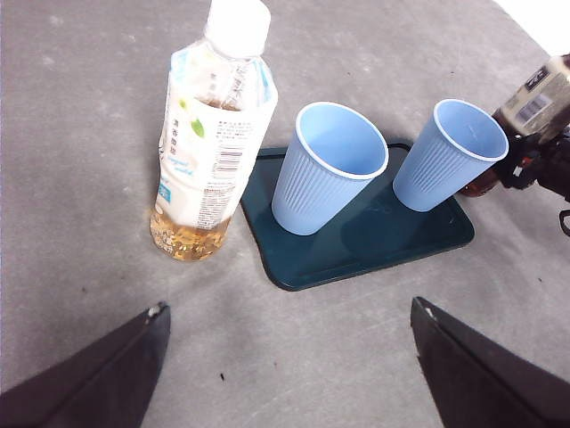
Operator: From the camera, how far is point [50, 283] in millimeters?
Robot: approx. 298 mm
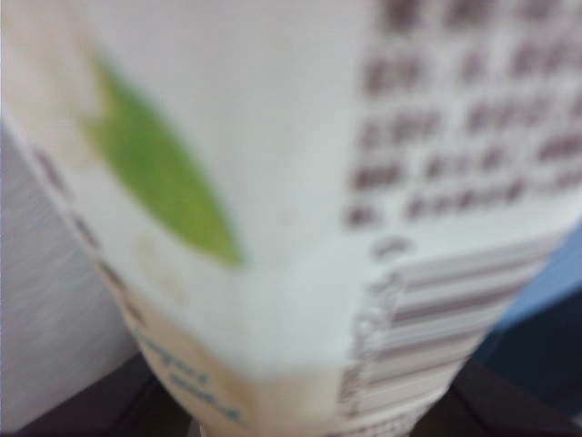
Operator: From the camera, how far is point [567, 374] in millimeters?
Robot: approx. 200 mm
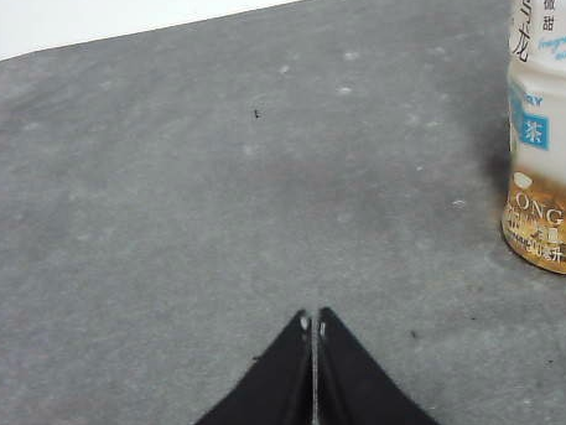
Operator: From the camera, how far is point [191, 35] in millimeters?
Robot: approx. 637 mm
